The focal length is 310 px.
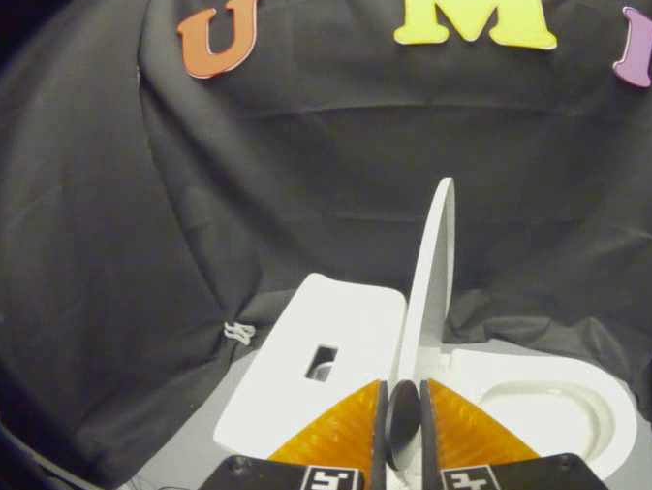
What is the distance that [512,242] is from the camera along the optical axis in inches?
34.02

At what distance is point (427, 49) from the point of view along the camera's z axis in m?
0.59

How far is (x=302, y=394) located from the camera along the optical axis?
0.35 metres

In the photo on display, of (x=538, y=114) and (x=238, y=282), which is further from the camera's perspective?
(x=238, y=282)

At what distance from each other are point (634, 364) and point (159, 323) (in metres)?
1.90

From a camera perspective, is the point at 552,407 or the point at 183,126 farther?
the point at 183,126

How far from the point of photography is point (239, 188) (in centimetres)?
108.5

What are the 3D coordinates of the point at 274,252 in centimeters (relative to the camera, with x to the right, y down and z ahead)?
(-20.8, 3.3, 124.5)

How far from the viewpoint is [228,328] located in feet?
4.56

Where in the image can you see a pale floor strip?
(186, 459)

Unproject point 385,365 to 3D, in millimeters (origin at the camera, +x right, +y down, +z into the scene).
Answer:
(72, 183, 381)

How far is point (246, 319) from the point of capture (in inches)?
56.12

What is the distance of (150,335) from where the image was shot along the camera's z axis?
104.3 centimetres

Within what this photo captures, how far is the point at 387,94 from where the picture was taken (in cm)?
71.7

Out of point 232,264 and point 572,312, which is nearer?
point 572,312

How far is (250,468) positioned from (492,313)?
4.064 ft

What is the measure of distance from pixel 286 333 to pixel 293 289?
3.005 ft

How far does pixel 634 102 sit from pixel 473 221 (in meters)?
0.68

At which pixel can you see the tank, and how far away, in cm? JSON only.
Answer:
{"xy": [322, 348], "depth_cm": 43.1}
